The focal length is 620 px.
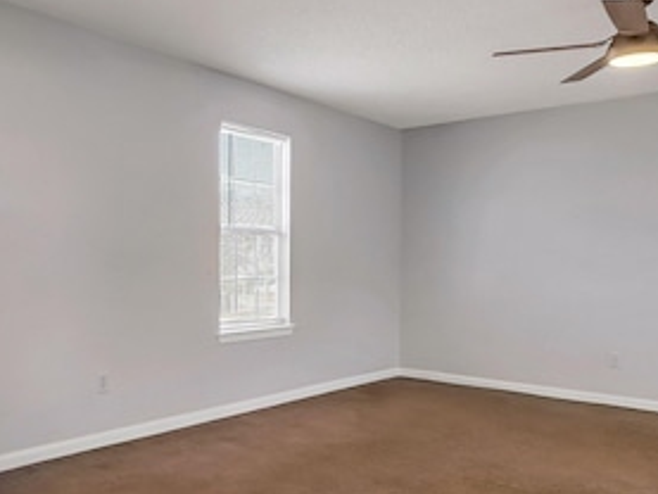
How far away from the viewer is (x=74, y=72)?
359cm

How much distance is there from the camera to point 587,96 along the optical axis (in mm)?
5617

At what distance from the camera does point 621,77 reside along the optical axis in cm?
505

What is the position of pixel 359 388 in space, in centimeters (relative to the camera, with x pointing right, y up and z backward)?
(24, -136, -595)

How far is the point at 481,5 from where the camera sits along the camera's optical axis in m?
3.62

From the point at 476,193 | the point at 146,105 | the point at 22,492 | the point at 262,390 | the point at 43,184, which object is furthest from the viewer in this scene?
the point at 476,193

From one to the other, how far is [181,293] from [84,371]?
0.92 m

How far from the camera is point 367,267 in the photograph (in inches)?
246

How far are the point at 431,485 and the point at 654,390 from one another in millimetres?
2965

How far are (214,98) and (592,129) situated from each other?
3.35 meters

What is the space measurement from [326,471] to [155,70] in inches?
110

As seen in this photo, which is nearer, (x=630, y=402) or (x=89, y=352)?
(x=89, y=352)

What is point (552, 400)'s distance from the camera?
5.77 m

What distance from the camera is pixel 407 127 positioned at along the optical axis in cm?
668

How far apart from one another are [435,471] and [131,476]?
1743 millimetres

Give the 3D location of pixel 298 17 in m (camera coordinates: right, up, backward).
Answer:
(-0.22, 1.31, -3.65)

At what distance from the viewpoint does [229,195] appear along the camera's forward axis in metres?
4.85

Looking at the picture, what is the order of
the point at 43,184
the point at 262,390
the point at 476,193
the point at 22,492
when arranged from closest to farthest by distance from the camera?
the point at 22,492, the point at 43,184, the point at 262,390, the point at 476,193

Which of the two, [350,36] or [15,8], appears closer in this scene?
[15,8]

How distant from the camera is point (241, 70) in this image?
15.1 feet

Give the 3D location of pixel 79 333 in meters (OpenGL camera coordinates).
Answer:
(-1.55, -0.53, -3.58)

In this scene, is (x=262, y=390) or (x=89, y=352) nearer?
(x=89, y=352)

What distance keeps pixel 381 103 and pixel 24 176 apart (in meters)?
3.30
